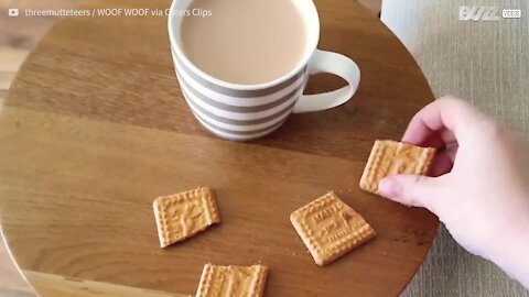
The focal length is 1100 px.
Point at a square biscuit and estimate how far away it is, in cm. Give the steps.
Pixel: (330, 228)
Edge pixels: (290, 218), (373, 237)
Size in pixels = sqrt((373 - 290)^2 + (237 - 218)^2) = 85 px
Physical size: about 5.7 cm
Depth = focal length * physical size / size in pixels = 1100 * 5.7 / 85 = 73.8 cm
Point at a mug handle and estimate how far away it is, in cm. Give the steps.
Pixel: (334, 68)
Edge pixels: (302, 112), (347, 57)
Size in pixels = sqrt((347 - 302)^2 + (112 - 57)^2) = 71 px
Physical size: about 4.8 cm
Depth = focal length * physical size / size in pixels = 1100 * 4.8 / 71 = 74.4 cm
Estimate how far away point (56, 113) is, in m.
0.78
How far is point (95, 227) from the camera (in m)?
0.74
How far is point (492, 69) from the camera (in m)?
0.88
